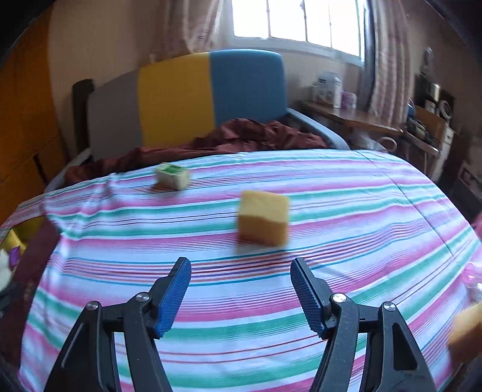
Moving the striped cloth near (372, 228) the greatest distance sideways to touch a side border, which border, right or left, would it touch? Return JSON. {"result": "left"}
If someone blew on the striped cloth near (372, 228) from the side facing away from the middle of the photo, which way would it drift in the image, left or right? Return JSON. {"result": "left"}
